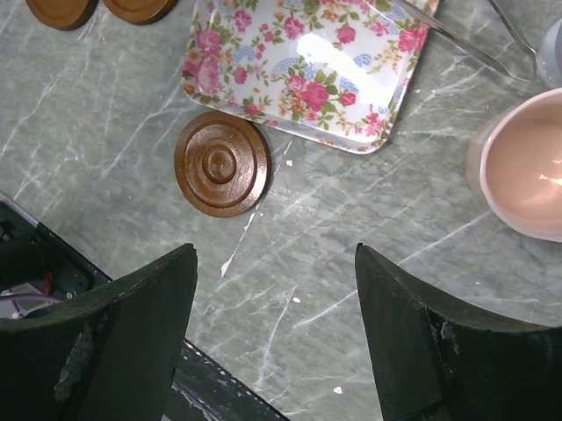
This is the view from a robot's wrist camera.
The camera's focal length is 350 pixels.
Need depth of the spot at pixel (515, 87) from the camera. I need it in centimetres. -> 26.7
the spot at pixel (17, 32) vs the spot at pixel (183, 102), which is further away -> spot at pixel (17, 32)
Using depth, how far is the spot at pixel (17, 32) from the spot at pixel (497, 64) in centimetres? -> 54.5
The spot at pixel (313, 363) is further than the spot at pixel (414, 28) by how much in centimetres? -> 8.8
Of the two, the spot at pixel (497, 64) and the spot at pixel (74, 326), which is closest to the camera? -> spot at pixel (74, 326)
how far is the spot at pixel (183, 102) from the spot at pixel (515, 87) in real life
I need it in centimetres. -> 30.8
